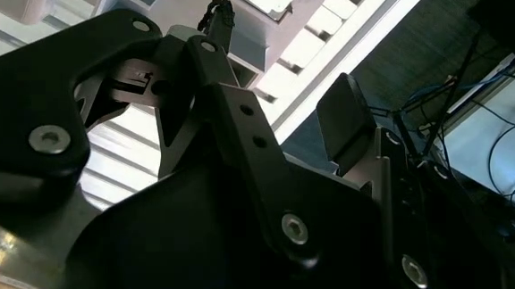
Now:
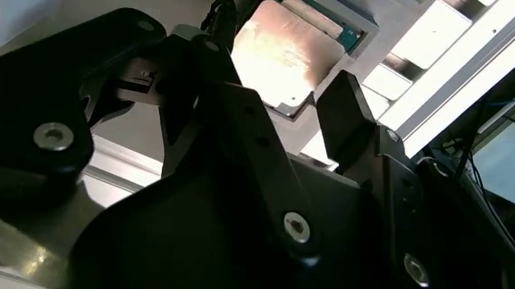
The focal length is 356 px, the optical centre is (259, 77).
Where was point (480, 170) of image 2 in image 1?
[448, 149]
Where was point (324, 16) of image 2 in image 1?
out of view
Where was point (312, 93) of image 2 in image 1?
[290, 3]
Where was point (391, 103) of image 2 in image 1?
[343, 21]
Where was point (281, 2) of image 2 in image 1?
out of view
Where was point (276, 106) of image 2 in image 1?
[268, 12]
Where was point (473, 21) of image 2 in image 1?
out of view
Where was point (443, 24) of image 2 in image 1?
out of view
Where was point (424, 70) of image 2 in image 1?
out of view
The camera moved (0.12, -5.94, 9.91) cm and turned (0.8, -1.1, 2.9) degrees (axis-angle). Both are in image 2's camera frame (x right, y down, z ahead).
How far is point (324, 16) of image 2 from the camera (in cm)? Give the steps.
In image 1: out of view, so can't triangulate
Depth ≈ 14.5 cm
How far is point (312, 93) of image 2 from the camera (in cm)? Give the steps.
In image 1: (290, 3)
Lens distortion: small
Without the rotation = (290, 3) rotated by (-0.8, 1.1, -2.9) degrees = (293, 6)
Parallax in y = 6 - 93 = -87 px
Pixels from centre = 6 - 77 = -71 px
Depth = (focal length * move down - pixels from centre * move ahead) / parallax = (356 * (-5.94) - (-71) * 9.91) / (-87) = (-2114.64 - (-703.61)) / (-87) = -1411.03 / (-87) = 16.2 cm
